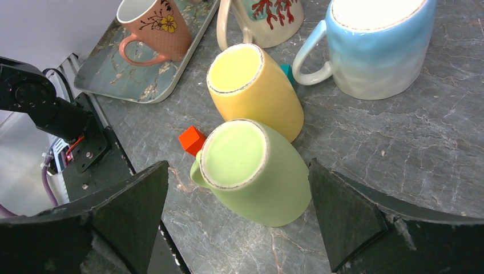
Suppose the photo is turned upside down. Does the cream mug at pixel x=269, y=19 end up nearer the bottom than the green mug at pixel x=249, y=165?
Yes

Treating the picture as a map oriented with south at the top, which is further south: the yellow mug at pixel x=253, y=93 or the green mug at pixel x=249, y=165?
The yellow mug

